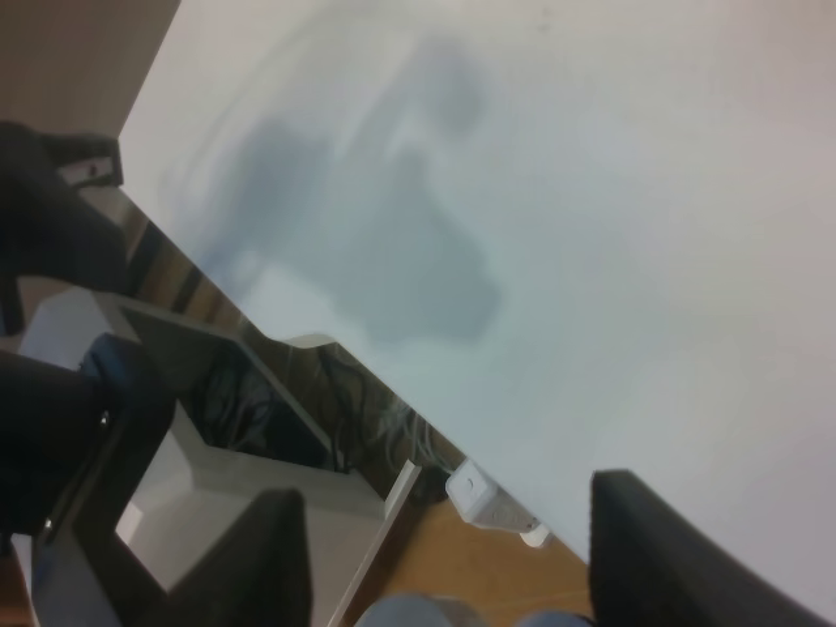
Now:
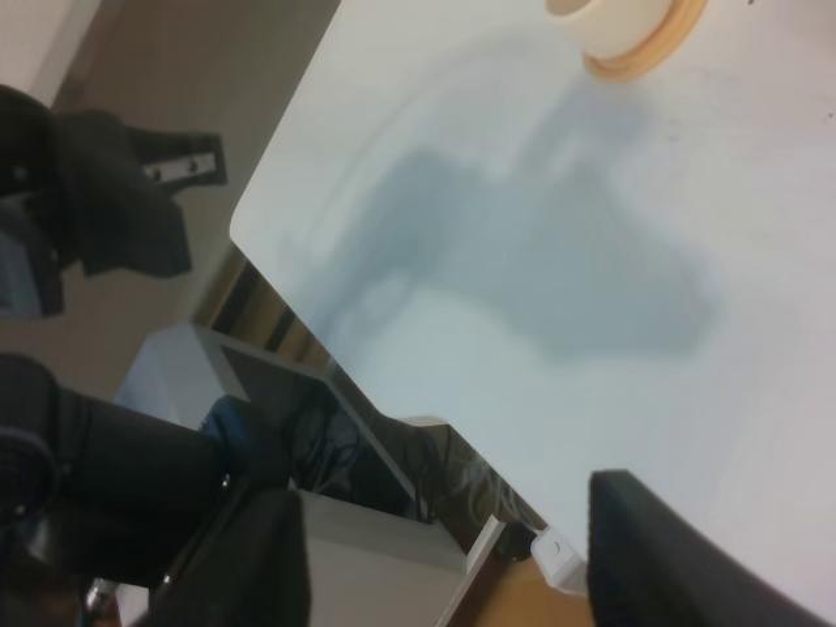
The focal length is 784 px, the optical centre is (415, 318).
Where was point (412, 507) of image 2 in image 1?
[328, 458]
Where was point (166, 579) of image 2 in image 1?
[48, 524]
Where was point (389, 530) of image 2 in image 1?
[306, 483]
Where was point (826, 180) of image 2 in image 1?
[688, 61]
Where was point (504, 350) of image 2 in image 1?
[388, 263]
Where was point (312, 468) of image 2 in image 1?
[226, 428]
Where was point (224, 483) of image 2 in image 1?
[102, 421]
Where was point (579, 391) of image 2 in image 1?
[460, 294]
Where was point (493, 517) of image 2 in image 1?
[409, 463]
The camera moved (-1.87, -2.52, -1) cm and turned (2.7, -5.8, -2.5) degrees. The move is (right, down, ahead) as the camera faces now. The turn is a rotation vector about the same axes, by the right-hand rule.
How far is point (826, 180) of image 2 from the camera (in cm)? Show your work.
In image 1: (688, 61)
Lens distortion: small
Without the rotation = (688, 61) rotated by (-2.7, 5.8, 2.5) degrees = (787, 106)
Shift in y = 106 - 180 = -74 px
Pixels from centre = 106 - 318 = -212 px
Depth = (focal length × move down - pixels from centre × move ahead) / shift = (784 × (-2.52) - (-212) × (-1)) / (-74) = (-1975.68 - 212) / (-74) = -2187.68 / (-74) = 29.6 cm
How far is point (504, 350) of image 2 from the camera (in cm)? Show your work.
In image 1: (388, 263)
Lens distortion: small
Without the rotation = (388, 263) rotated by (-2.7, 5.8, 2.5) degrees = (469, 301)
Shift in y = 301 - 350 = -49 px
Pixels from centre = 301 - 318 = -17 px
Depth = (focal length × move down - pixels from centre × move ahead) / shift = (784 × (-2.52) - (-17) × (-1)) / (-49) = (-1975.68 - 17) / (-49) = -1992.68 / (-49) = 40.7 cm
